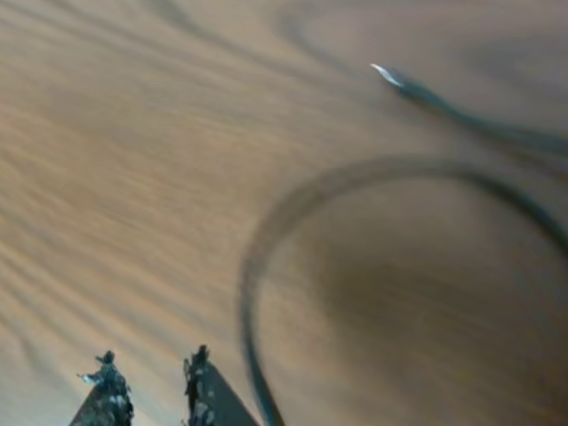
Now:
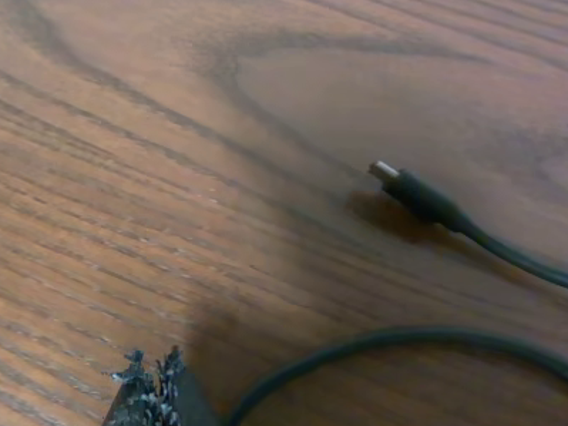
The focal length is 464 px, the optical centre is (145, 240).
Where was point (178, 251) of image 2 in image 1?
[263, 137]
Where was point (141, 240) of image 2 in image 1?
[241, 132]
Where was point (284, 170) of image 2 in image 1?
[329, 85]
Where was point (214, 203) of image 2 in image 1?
[284, 108]
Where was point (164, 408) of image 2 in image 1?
on the gripper
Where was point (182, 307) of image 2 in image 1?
[266, 166]
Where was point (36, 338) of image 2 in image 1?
[187, 185]
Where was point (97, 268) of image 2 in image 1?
[217, 149]
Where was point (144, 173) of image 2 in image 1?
[242, 95]
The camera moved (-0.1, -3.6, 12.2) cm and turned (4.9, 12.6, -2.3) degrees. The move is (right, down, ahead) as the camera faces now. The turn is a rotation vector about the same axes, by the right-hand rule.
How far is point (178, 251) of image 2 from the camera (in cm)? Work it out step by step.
Same point in image 1: (263, 137)
Lens distortion: small
With the camera's turn undone = (263, 137) rotated by (-4.9, -12.6, 2.3) degrees = (161, 183)
Shift in y = 183 - 251 = -68 px
Pixels from centre = 183 - 240 = -57 px
Depth = (focal length * move down - pixels from centre * move ahead) / shift = (464 * (-3.6) - (-57) * 12.2) / (-68) = (-1670.4 - (-695.4)) / (-68) = -975 / (-68) = 14.3 cm
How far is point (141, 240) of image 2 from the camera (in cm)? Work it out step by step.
Same point in image 1: (241, 132)
Lens distortion: small
With the camera's turn undone = (241, 132) rotated by (-4.9, -12.6, 2.3) degrees = (140, 177)
Shift in y = 177 - 240 = -63 px
Pixels from centre = 177 - 240 = -63 px
Depth = (focal length * move down - pixels from centre * move ahead) / shift = (464 * (-3.6) - (-63) * 12.2) / (-63) = (-1670.4 - (-768.6)) / (-63) = -901.8 / (-63) = 14.3 cm
